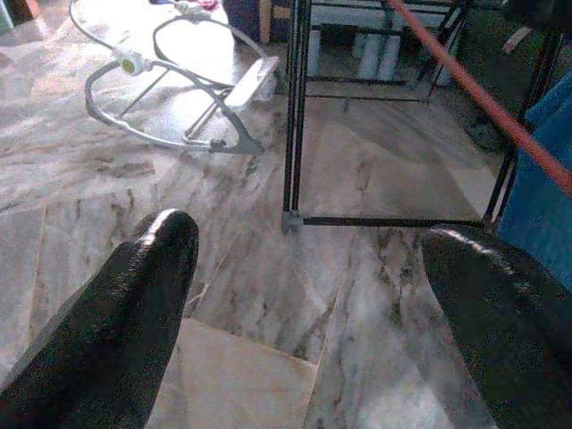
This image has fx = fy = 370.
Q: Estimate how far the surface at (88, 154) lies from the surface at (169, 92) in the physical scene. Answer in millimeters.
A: Close to 403 mm.
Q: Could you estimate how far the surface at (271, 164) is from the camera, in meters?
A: Estimated at 1.141 m.
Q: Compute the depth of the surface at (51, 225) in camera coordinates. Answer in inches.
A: About 36.7 in from the camera.
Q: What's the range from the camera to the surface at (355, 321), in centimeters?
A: Roughly 82.5 cm.
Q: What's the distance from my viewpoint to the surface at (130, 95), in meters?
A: About 1.328 m.
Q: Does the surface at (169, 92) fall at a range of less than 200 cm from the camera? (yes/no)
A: Yes.
